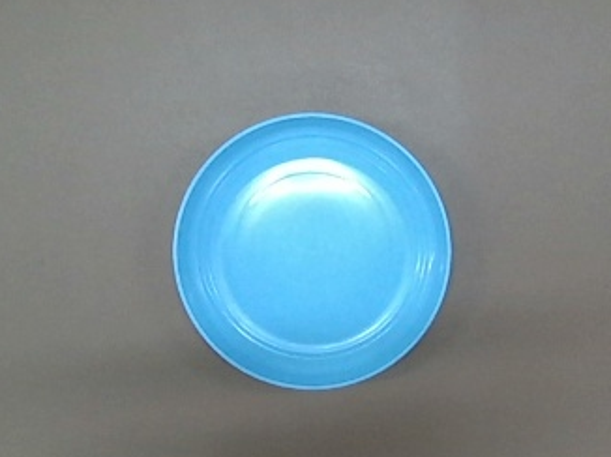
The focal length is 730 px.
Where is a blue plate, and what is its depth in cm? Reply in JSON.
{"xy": [313, 250], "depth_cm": 53.4}
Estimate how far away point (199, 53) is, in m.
0.52
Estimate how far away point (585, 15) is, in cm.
53.0
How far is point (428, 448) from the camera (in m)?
0.56
